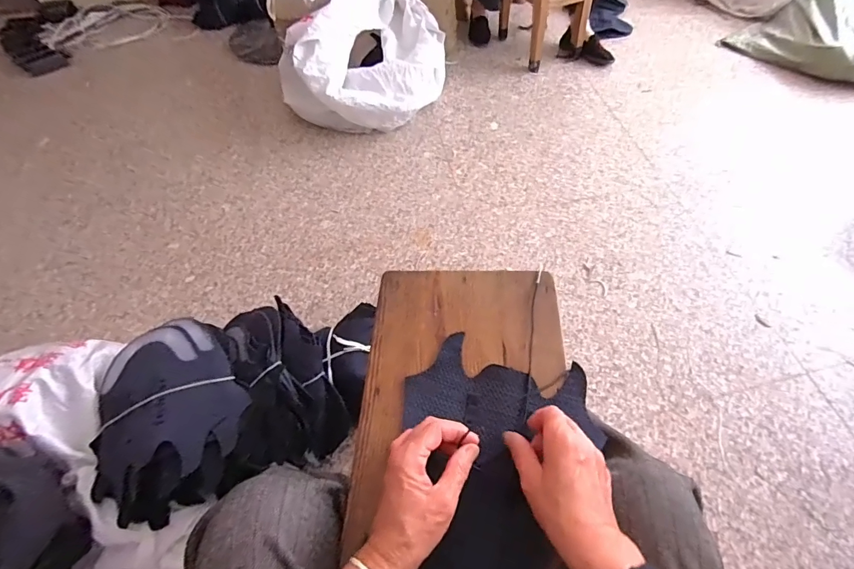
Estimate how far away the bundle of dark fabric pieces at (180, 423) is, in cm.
62.0
